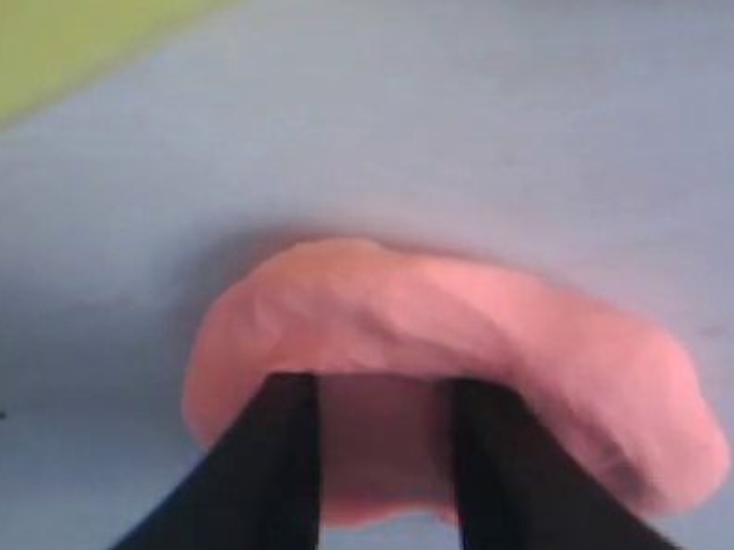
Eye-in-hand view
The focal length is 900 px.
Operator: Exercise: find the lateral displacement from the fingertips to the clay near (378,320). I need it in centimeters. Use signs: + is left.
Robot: 0.2
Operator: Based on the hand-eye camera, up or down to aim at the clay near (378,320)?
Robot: up
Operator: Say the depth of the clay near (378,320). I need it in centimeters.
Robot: 11.2
